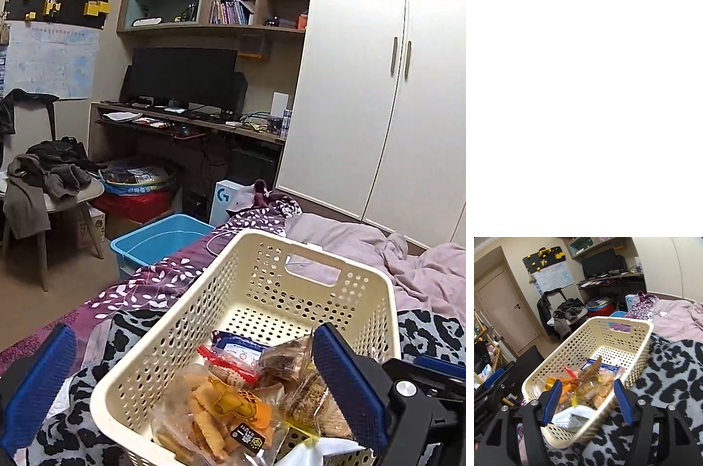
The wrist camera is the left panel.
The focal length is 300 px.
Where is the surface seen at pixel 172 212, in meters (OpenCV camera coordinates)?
(-0.373, -0.126, 1.828)

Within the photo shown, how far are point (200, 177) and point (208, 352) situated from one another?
1.897 meters

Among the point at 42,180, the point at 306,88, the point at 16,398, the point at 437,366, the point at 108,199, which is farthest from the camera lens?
the point at 108,199

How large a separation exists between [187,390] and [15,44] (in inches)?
79.00

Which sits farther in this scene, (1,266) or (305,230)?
(1,266)

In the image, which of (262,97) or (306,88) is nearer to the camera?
(306,88)

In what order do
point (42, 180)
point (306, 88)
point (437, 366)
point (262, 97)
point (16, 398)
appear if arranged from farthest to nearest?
point (262, 97)
point (306, 88)
point (42, 180)
point (437, 366)
point (16, 398)

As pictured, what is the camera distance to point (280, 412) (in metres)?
0.192

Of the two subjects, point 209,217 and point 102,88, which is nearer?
point 209,217

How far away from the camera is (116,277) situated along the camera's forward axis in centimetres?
144.5

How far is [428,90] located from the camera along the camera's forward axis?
96.6cm

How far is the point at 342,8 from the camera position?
1006 mm

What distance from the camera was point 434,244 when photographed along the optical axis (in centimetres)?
114.6

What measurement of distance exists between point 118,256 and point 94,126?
1337mm

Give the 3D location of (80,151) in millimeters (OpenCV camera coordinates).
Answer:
(-731, -410, 1298)

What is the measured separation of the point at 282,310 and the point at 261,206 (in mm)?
993

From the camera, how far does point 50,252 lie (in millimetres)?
1465

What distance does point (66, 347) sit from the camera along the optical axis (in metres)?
0.092

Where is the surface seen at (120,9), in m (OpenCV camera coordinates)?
(-0.774, -1.715, 1.689)

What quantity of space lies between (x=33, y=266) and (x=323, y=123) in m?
1.606

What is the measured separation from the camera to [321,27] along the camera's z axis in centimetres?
108.8

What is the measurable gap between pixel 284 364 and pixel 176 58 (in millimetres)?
1938

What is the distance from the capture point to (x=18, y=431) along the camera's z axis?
1.97 inches
